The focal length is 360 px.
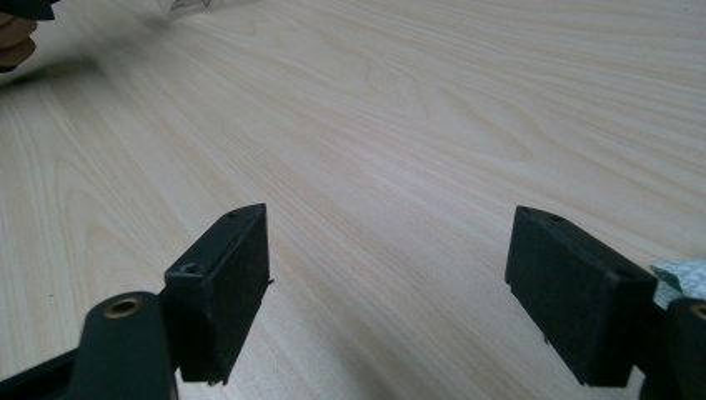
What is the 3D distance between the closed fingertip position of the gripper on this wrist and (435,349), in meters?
0.048

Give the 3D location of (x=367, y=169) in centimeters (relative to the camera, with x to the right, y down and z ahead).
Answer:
(0.7, -1.5, 17.8)

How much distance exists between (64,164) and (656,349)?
296 mm

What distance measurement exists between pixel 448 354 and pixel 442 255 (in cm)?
3.7

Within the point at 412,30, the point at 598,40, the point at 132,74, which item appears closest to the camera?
the point at 598,40

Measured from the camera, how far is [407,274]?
13.9cm

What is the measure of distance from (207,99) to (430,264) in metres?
0.192

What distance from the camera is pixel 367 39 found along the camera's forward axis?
25.7 centimetres

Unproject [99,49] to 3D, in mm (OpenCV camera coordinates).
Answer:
(-240, -143, 340)

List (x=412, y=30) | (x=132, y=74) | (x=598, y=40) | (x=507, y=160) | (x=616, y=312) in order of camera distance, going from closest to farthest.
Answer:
1. (x=616, y=312)
2. (x=507, y=160)
3. (x=598, y=40)
4. (x=412, y=30)
5. (x=132, y=74)

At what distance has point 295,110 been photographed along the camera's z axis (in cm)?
21.9

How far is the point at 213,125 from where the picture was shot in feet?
0.741

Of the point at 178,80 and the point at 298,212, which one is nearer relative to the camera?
the point at 298,212

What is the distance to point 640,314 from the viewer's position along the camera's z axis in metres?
0.064

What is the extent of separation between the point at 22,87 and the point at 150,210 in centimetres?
24.9

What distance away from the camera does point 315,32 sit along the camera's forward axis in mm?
278

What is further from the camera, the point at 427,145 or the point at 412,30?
the point at 412,30

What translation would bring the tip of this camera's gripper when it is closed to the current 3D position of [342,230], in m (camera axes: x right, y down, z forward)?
(-0.013, 0.007, 0.045)

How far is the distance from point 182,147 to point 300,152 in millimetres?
79

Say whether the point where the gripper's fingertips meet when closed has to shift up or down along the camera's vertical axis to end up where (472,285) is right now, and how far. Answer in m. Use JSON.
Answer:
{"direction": "down", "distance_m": 0.025}

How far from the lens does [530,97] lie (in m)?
0.187

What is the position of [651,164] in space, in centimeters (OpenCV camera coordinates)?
(12.3, -1.5, 14.8)

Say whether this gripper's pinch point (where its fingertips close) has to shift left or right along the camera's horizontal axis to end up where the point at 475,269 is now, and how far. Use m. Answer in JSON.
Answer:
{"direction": "right", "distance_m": 0.037}

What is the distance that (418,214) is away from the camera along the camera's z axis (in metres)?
0.155

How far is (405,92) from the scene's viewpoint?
0.687 ft

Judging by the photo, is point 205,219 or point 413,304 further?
point 205,219

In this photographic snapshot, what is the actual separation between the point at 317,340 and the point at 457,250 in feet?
0.206
